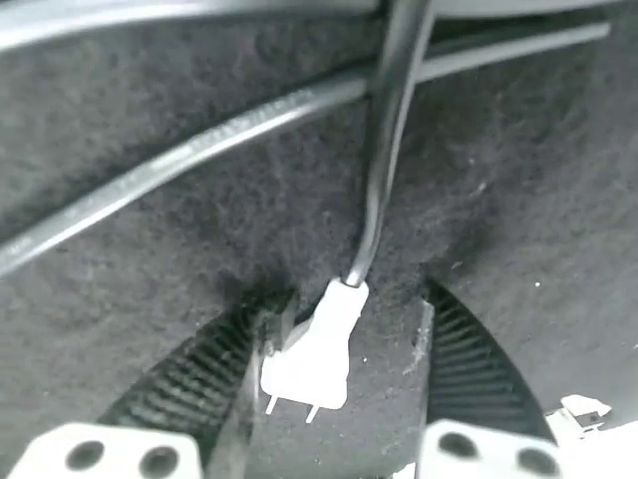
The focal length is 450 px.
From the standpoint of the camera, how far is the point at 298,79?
0.244 ft

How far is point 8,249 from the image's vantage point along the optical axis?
0.083 metres

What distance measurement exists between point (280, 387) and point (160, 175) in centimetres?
7.9

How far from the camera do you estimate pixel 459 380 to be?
0.302 ft

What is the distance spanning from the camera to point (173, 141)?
77mm

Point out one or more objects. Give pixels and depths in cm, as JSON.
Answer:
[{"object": "white two-prong plug", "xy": [310, 361], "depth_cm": 13.1}]

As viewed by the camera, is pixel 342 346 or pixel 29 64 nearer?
pixel 29 64

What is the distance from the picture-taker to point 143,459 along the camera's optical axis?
0.241 feet

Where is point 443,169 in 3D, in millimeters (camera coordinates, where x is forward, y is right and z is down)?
(96, 24, -15)

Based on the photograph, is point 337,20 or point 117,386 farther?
point 117,386

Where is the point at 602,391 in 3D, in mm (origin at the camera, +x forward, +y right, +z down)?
(244, 147, 82)

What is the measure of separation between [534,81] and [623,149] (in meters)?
0.037

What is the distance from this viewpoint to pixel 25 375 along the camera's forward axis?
11.5 cm

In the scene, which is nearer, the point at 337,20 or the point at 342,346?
the point at 337,20

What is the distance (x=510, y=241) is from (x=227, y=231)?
7.5cm

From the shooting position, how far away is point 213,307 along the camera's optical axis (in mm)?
114

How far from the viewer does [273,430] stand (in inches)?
7.07
